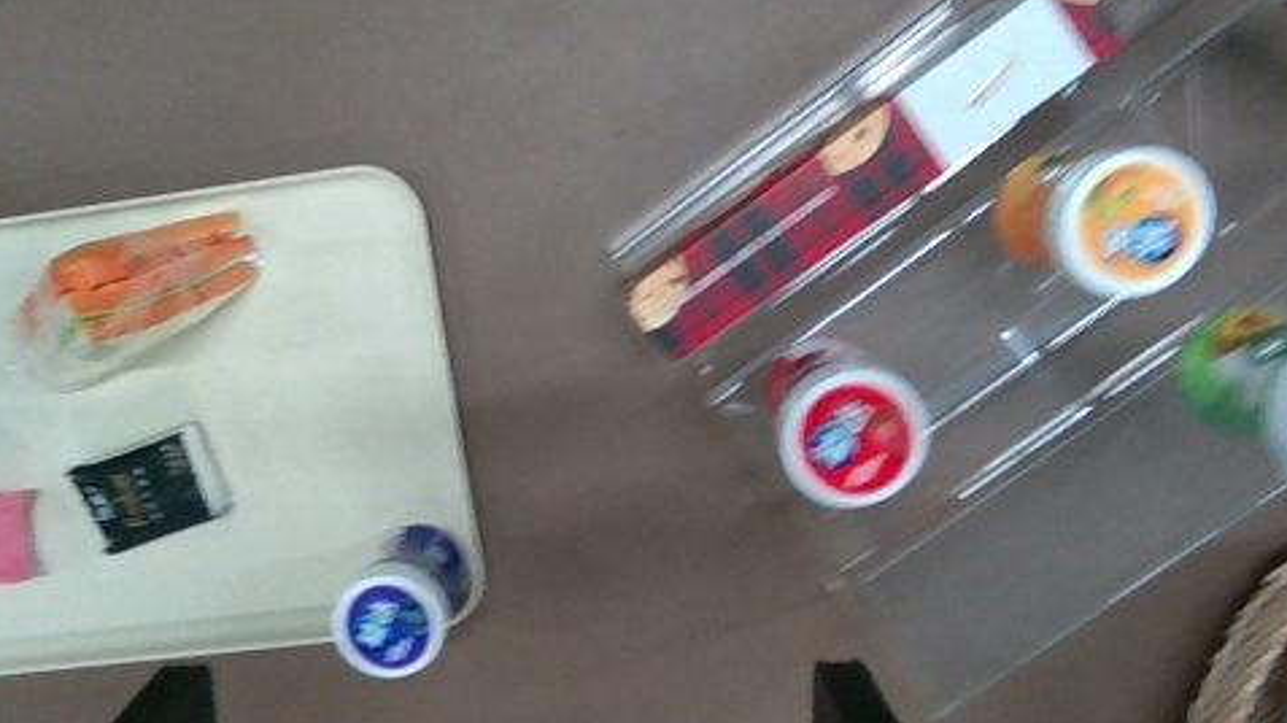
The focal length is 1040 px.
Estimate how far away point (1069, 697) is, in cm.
58.6
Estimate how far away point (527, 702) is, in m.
0.605
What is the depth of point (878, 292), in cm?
55.8
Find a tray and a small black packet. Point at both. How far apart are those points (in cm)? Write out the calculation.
Tray: at (317, 381), depth ≈ 58.3 cm
Small black packet: at (155, 489), depth ≈ 56.9 cm
Difference across the image ≈ 10.4 cm
Depth difference = 58.3 − 56.9 = 1.4 cm
Total distance = √(difference across the image² + depth difference²) = √(10.4² + 1.4²) = 10.5 cm
